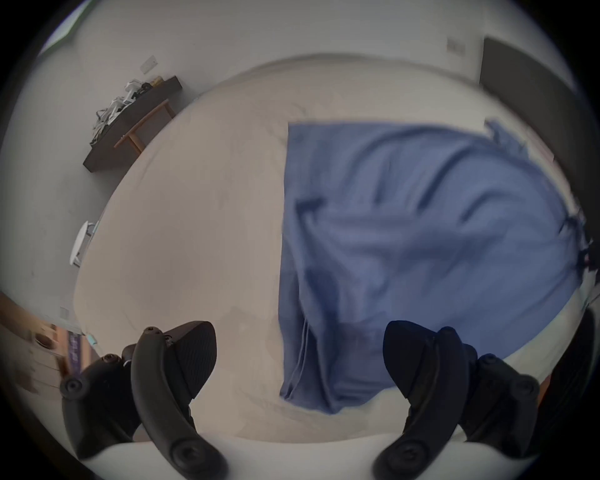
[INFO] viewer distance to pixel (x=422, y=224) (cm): 14.8
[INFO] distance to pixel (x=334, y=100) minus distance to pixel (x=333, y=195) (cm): 11.4
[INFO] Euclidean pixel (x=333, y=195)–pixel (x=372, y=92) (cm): 35.9
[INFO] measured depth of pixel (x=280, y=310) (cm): 14.0
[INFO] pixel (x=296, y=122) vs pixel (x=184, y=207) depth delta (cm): 4.5
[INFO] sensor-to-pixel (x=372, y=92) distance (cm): 30.4
